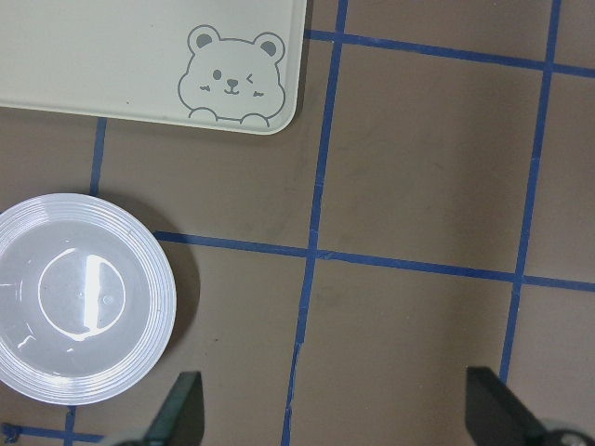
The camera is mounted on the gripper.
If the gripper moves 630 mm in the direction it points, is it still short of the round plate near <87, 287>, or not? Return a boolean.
False
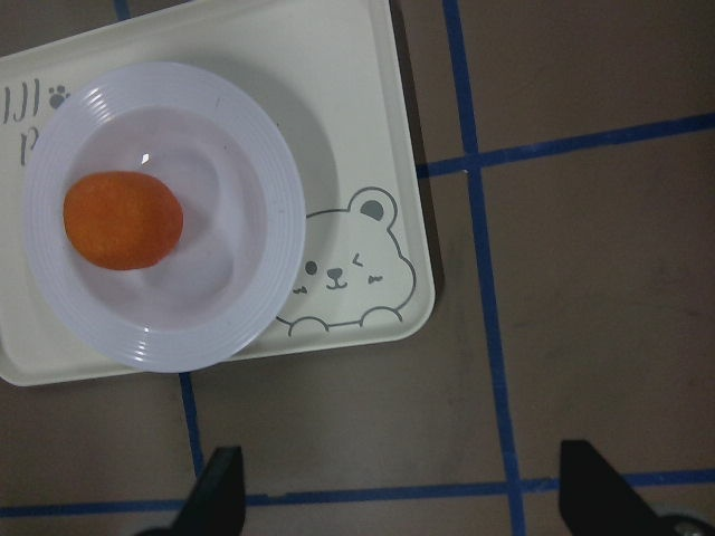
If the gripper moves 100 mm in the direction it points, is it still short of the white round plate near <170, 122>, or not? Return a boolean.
True
